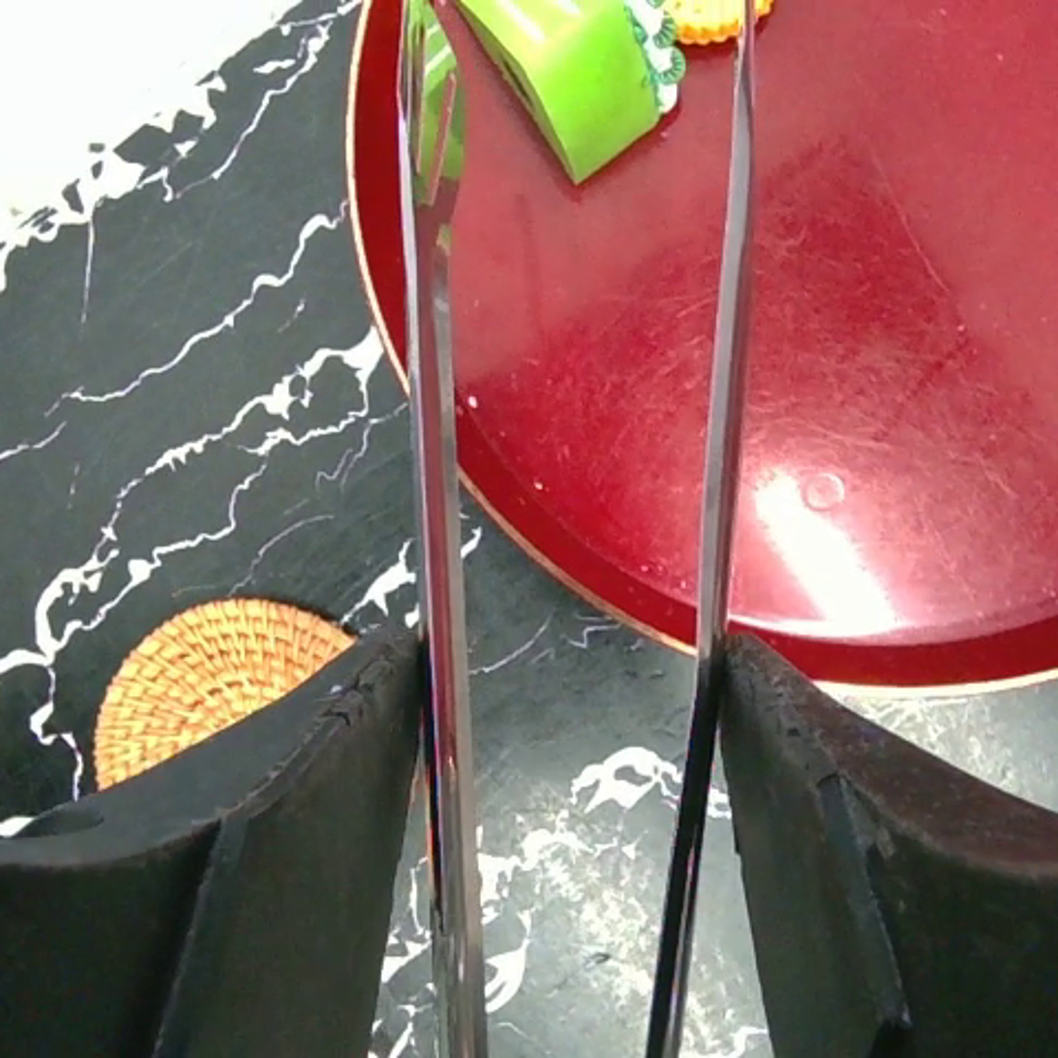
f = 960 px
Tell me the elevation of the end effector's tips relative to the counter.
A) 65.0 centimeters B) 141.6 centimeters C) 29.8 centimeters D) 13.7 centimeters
D

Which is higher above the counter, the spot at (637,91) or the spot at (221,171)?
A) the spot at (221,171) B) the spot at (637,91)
B

